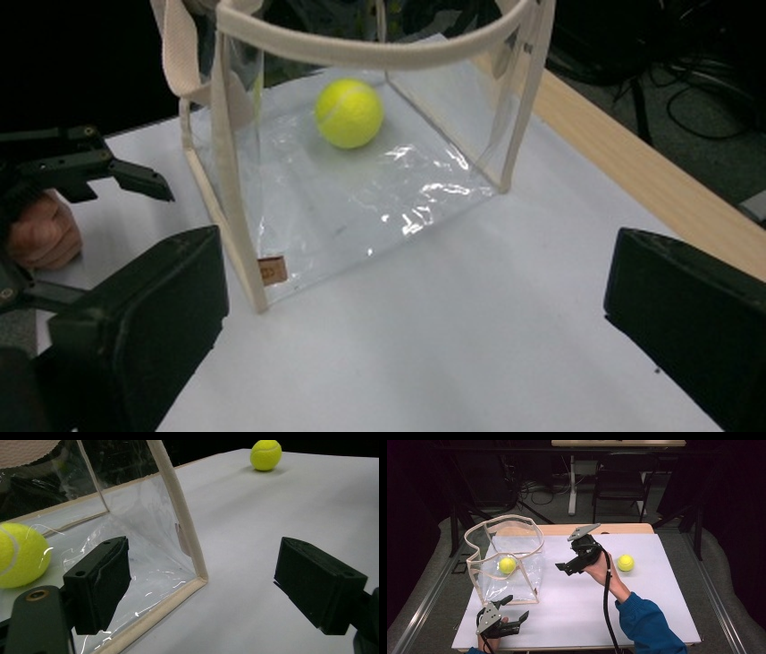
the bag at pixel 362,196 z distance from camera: 370 millimetres
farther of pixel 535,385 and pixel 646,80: pixel 646,80
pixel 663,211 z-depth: 379 millimetres
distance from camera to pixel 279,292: 314 millimetres
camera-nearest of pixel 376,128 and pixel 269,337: pixel 269,337
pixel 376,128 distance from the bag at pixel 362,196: 70 millimetres
